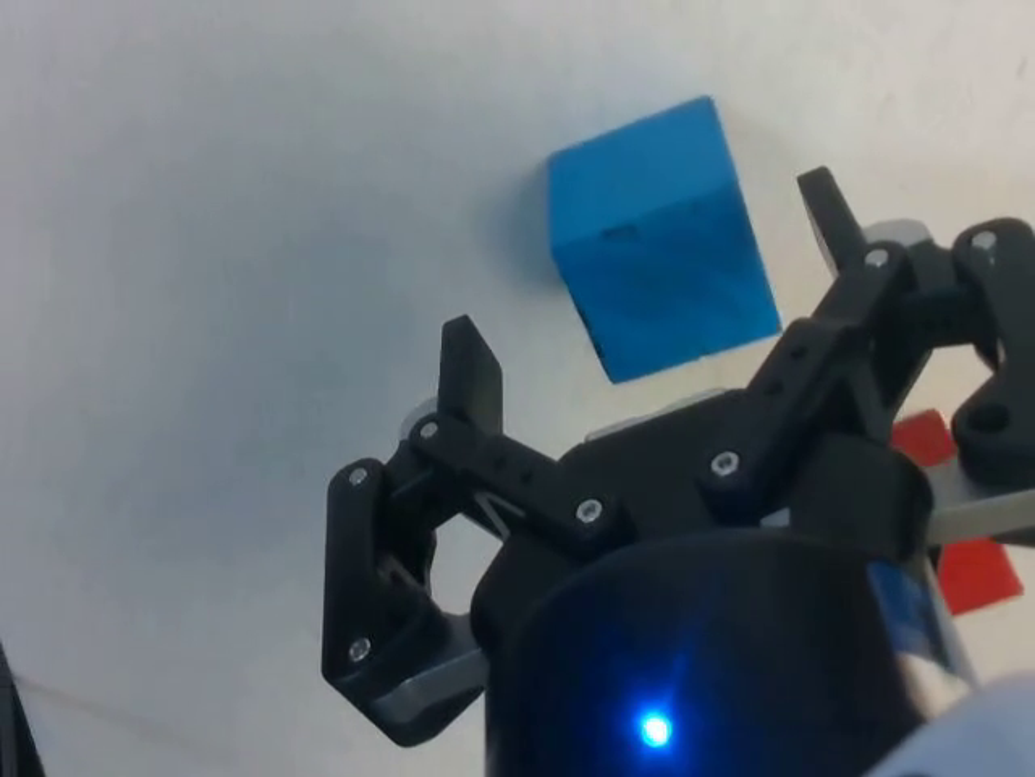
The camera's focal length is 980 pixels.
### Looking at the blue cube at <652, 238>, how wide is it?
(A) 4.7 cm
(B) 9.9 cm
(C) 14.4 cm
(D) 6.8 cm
(A)

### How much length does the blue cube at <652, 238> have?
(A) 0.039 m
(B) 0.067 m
(B)

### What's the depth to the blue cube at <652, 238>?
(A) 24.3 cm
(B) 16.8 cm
(A)

